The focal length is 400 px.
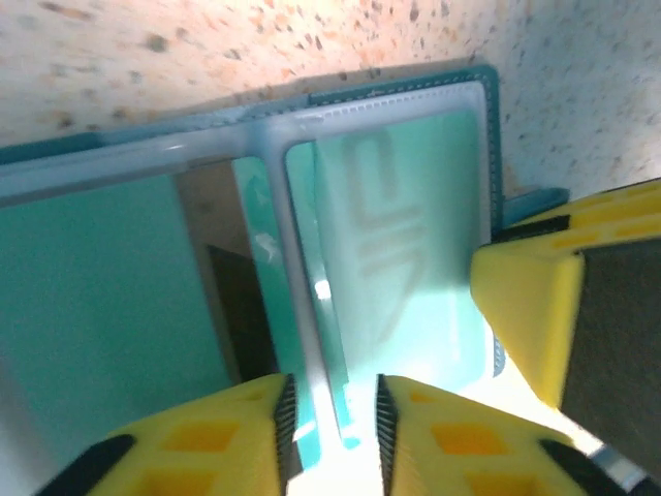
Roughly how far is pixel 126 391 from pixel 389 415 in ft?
0.18

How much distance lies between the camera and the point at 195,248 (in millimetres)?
83

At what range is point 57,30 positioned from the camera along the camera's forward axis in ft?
0.24

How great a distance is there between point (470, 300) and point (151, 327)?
89mm

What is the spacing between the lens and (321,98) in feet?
0.31

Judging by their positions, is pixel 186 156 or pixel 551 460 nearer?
pixel 551 460

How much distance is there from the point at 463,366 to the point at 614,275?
66mm

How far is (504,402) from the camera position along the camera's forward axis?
15.6cm

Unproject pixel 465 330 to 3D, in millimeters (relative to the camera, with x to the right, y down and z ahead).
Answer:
(42, 26, 125)

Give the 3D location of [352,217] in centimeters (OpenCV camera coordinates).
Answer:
(0.5, -0.7, 9.7)

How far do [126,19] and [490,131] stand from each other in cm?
9.4

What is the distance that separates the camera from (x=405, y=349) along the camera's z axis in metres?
0.12

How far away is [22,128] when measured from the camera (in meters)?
0.07

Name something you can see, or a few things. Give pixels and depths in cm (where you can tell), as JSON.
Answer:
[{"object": "teal card", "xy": [403, 258], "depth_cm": 10.7}, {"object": "clear sleeve", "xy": [455, 155]}]

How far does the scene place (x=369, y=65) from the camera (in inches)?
3.90

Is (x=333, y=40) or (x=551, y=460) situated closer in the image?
(x=551, y=460)

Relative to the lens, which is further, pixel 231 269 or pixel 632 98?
pixel 632 98

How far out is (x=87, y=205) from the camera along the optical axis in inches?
2.87
